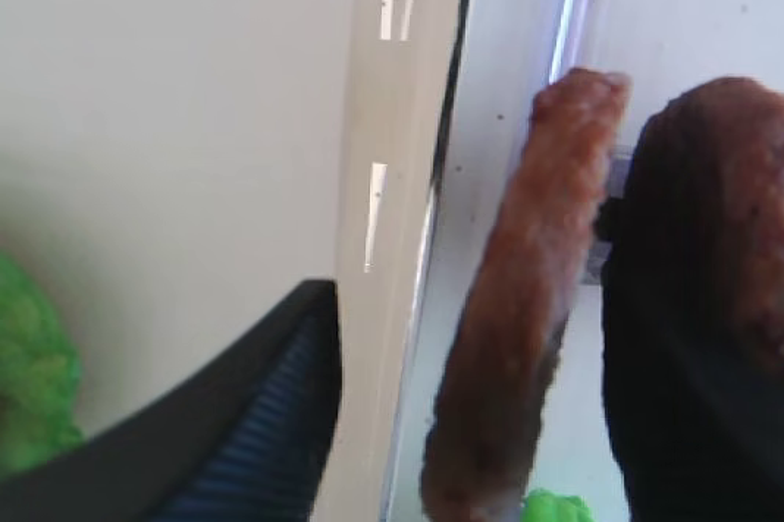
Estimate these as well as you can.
**from the fingertips, is the inner patty at (514, 320) under 0.062 m away
Write 1 for yes and 0 for no.**
1

